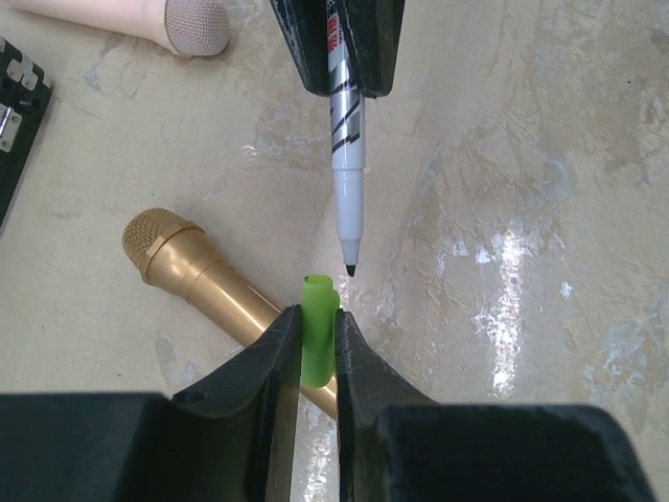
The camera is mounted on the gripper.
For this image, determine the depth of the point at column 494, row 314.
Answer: 0.257 metres
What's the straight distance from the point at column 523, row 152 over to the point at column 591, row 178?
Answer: 0.046 metres
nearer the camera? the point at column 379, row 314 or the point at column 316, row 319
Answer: The point at column 316, row 319
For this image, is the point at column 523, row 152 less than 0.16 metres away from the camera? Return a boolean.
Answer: False
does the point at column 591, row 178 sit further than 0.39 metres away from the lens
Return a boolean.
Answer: False
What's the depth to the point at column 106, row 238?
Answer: 0.307 metres
